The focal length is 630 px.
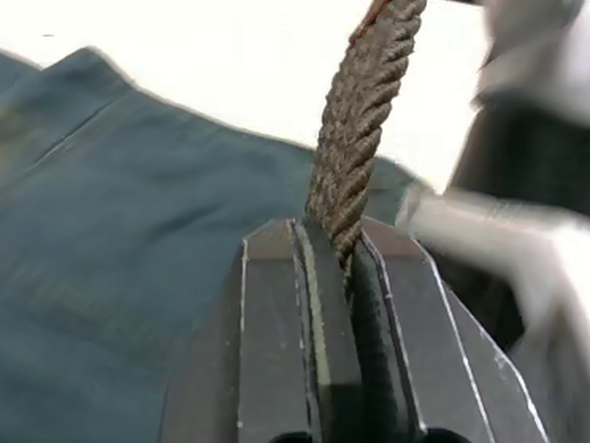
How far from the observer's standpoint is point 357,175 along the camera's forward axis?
86mm

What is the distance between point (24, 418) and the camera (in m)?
0.217

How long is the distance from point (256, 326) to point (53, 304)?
21.8 centimetres

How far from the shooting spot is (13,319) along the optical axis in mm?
251

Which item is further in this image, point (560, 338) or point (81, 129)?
point (81, 129)

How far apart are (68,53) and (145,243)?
0.737 ft

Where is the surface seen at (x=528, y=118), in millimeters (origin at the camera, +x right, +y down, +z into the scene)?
(51, -23, 138)

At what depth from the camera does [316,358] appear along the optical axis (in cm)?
6.4

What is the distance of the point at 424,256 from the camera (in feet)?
0.258

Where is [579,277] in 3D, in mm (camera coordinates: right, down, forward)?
(44, 9, 98)

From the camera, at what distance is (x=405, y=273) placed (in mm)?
74

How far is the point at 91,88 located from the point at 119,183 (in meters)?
0.095

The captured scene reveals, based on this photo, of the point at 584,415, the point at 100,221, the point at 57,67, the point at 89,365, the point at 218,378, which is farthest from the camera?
the point at 57,67

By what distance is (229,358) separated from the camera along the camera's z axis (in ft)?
0.208

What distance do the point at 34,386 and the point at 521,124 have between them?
0.188 meters

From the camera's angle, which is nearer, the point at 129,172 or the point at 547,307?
the point at 547,307

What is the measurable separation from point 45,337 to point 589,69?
0.212 m

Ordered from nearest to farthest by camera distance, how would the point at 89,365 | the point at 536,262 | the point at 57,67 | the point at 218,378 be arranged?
the point at 218,378, the point at 536,262, the point at 89,365, the point at 57,67

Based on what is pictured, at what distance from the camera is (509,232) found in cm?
11.5

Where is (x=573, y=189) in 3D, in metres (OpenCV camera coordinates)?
(0.059, -0.007, 0.134)

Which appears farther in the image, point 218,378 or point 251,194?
point 251,194

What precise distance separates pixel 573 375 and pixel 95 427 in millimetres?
175

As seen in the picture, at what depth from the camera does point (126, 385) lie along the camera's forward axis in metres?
0.234
